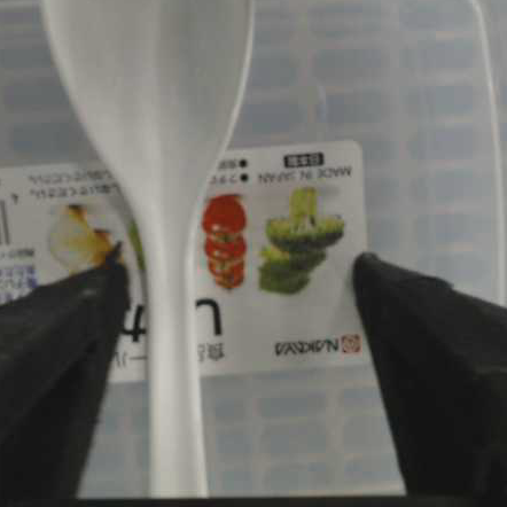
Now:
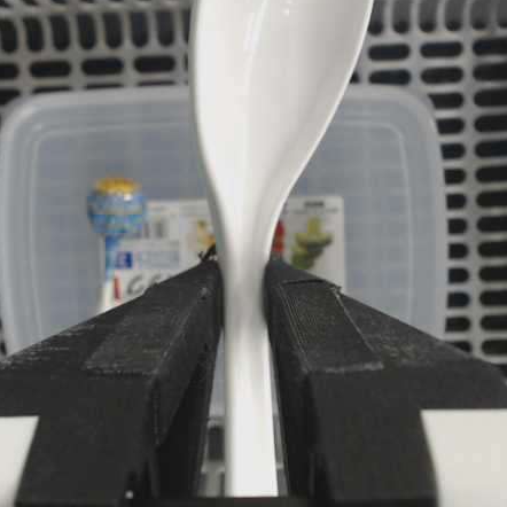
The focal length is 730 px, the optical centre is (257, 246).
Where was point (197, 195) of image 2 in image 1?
[61, 153]
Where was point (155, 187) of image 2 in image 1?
out of view
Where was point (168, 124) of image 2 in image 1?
out of view
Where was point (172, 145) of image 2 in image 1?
[2, 49]
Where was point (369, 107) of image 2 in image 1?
out of view
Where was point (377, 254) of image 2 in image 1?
[434, 255]
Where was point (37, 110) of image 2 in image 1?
out of view
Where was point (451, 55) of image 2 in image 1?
out of view
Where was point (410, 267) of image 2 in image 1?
[499, 279]
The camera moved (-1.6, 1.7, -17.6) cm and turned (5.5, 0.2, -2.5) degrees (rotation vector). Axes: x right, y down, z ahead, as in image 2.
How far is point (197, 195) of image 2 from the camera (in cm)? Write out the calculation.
In image 1: (61, 153)
Lens distortion: small
With the camera's turn undone = (61, 153) rotated by (-5.5, -0.2, 2.5) degrees = (63, 215)
Parallax in x = 63 - 197 = -134 px
Pixels from centre = 63 - 257 = -194 px
Depth = (focal length * move right - pixels from centre * move ahead) / parallax = (730 * (-1.6) - (-194) * (-17.6)) / (-134) = (-1168 - 3414.4) / (-134) = -4582.4 / (-134) = 34.2 cm
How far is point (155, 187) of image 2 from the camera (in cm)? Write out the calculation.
In image 1: out of view, so can't triangulate
Estimated depth: about 34.4 cm
